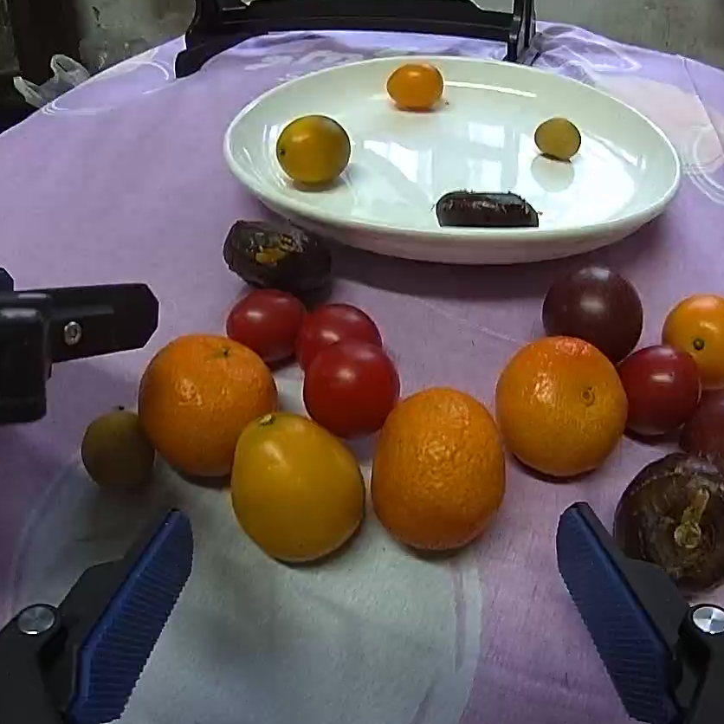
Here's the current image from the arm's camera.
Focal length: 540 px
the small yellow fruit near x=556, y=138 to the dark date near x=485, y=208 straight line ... 4.8 inches
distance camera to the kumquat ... 5.1 inches
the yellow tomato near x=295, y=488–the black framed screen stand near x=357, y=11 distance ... 19.7 inches
